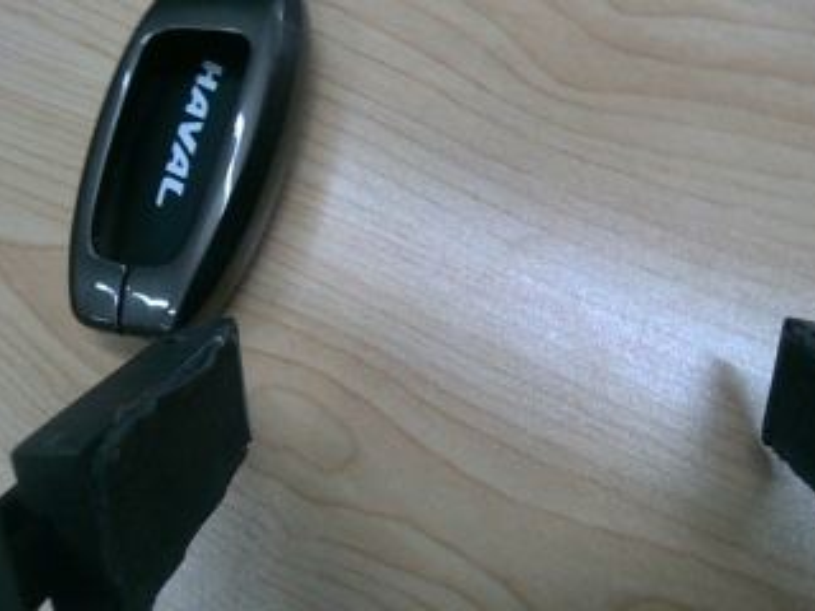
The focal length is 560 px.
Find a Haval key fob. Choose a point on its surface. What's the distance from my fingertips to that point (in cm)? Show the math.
Where the fingertips would meet: at (498, 337), depth ≈ 11.2 cm
Haval key fob: at (192, 138), depth ≈ 12.2 cm
Forward = object depth - fingertip depth = 12.2 - 11.2 = 1.0 cm
Right of the fingertips ≈ -6.7 cm
Down from the fingertips ≈ -4.3 cm
Straight-line distance = √(forward² + right² + down²) = √(1.0² + (-6.7)² + (-4.3)²) = 8.0 cm
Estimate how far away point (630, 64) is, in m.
0.129
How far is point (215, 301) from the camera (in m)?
0.111
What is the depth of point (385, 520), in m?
0.104
